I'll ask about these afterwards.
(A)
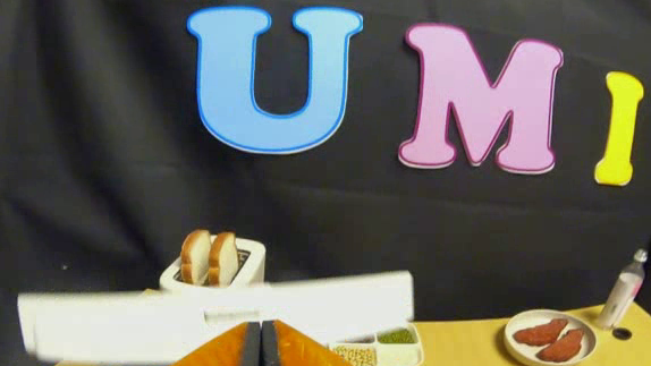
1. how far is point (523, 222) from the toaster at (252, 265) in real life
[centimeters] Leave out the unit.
54.5
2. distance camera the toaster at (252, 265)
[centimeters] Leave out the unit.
57.0
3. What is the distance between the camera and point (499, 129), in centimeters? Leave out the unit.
64.2
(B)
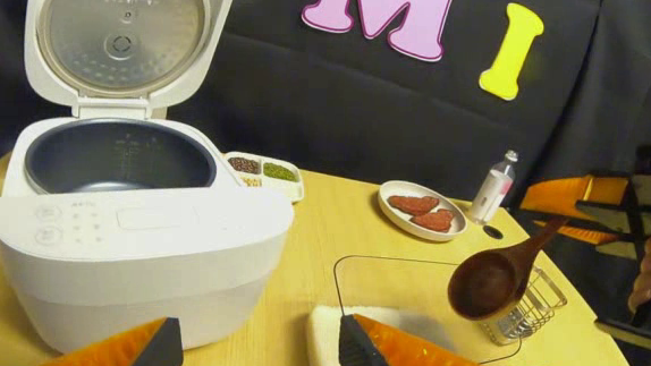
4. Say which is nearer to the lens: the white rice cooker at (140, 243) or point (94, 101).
white rice cooker at (140, 243)
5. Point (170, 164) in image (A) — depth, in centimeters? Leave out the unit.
64.4
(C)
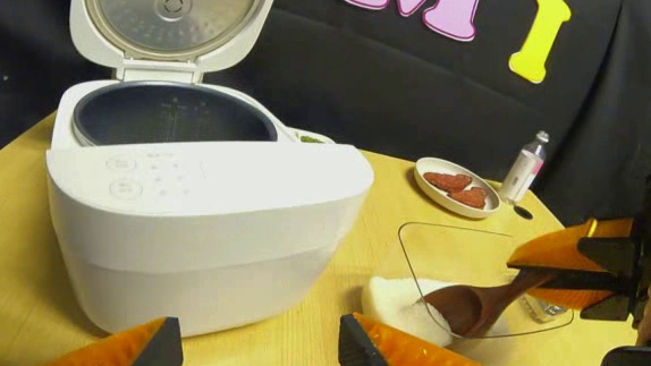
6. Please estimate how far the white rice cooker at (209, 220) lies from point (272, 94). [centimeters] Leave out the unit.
62.6
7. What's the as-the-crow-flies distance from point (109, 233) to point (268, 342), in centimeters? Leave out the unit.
21.3
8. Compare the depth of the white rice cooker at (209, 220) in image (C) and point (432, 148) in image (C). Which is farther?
point (432, 148) in image (C)
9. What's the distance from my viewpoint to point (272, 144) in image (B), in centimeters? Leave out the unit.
80.8
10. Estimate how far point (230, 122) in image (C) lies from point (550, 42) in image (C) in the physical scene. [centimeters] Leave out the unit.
91.3
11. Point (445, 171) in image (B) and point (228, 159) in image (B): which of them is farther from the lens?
point (445, 171) in image (B)
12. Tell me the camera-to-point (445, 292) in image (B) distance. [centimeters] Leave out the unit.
55.3
